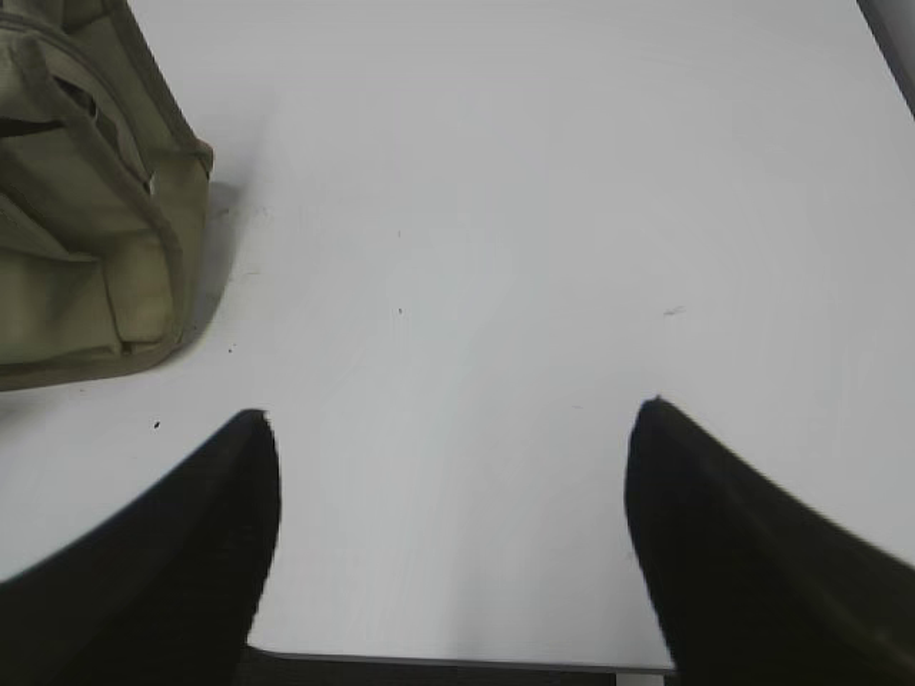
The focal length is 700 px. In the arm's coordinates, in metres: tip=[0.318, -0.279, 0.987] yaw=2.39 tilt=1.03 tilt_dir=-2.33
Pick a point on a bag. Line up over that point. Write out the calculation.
Bag: pixel (85, 215)
Spot straight below the gripper: (441, 666)
Offset right in the image ≈ -0.169 m
Offset up in the image ≈ 0.185 m
Image right, in the arm's axes = (cos(yaw), sin(yaw)) = (cos(2.39), sin(2.39)) = (-0.731, 0.683)
Image up, in the arm's axes = (-sin(yaw), cos(yaw)) = (-0.683, -0.731)
Move = offset right · image right + offset up · image up = -0.169 · (-0.731, 0.683) + 0.185 · (-0.683, -0.731) = (-0.003, -0.251) m
Target = tip + move = (0.318, -0.279) + (-0.003, -0.251) = (0.315, -0.530) m
Length of the move = √((-0.003)² + (-0.251)²) = 0.251 m
Already lined up (within 0.02 m)? 0.251 ≥ 0.02, so no
